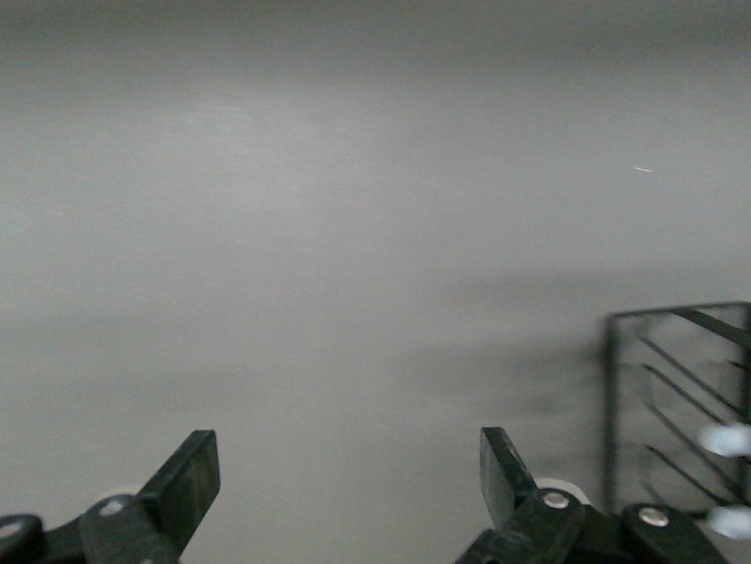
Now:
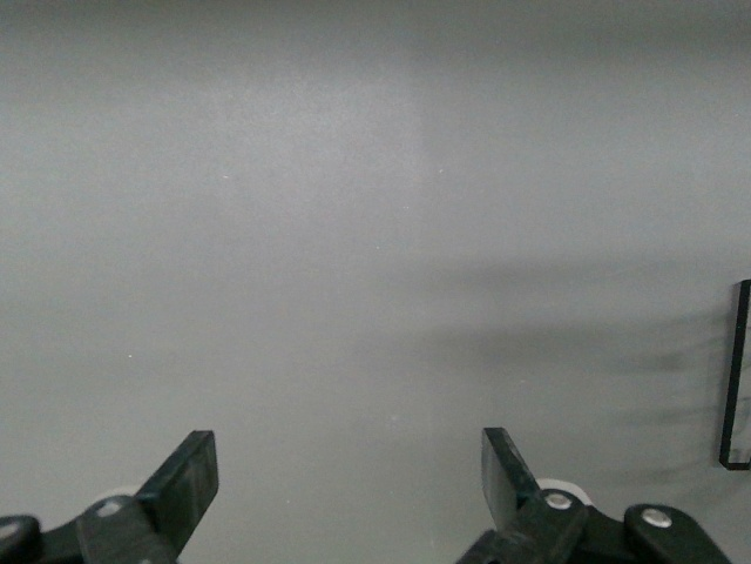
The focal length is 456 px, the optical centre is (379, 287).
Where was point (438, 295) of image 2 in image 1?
[283, 334]
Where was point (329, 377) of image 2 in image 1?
[179, 423]
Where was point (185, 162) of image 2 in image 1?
[15, 199]
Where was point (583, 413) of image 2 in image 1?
[452, 460]
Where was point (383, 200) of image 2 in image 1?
[217, 234]
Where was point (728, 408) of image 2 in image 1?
[608, 454]
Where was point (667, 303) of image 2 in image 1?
[531, 340]
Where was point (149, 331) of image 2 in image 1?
out of view
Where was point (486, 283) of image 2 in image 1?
[333, 321]
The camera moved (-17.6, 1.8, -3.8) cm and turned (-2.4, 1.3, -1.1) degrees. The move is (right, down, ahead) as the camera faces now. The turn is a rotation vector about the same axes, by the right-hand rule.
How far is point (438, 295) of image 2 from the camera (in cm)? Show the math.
Same point in image 1: (283, 334)
Lens distortion: small
Without the rotation = (283, 334) rotated by (2.4, -1.3, 1.1) degrees = (272, 313)
Parallax in x = 272 - 438 = -166 px
Pixels from centre = 272 - 379 = -107 px
Depth = (focal length * move right - pixels from centre * move ahead) / parallax = (456 * (-17.6) - (-107) * (-3.8)) / (-166) = (-8025.6 - 406.6) / (-166) = -8432.2 / (-166) = 50.8 cm
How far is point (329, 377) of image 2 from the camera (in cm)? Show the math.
Same point in image 1: (179, 423)
Lens distortion: small
Without the rotation = (179, 423) rotated by (2.4, -1.3, 1.1) degrees = (167, 400)
Parallax in x = 167 - 329 = -162 px
Pixels from centre = 167 - 379 = -212 px
Depth = (focal length * move right - pixels from centre * move ahead) / parallax = (456 * (-17.6) - (-212) * (-3.8)) / (-162) = (-8025.6 - 805.6) / (-162) = -8831.2 / (-162) = 54.5 cm
